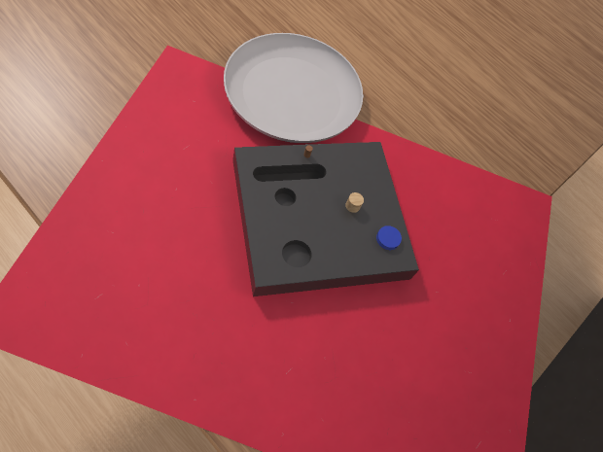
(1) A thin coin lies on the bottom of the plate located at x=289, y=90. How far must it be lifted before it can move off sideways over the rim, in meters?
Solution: 0.020 m.
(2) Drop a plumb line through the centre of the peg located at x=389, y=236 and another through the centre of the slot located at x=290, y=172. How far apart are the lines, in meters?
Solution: 0.141 m.
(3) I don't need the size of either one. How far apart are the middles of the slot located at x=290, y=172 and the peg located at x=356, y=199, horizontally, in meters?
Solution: 0.085 m.
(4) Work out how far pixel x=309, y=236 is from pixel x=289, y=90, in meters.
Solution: 0.240 m.
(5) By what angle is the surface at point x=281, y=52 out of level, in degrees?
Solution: 20 deg.
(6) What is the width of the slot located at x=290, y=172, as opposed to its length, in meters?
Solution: 0.021 m.
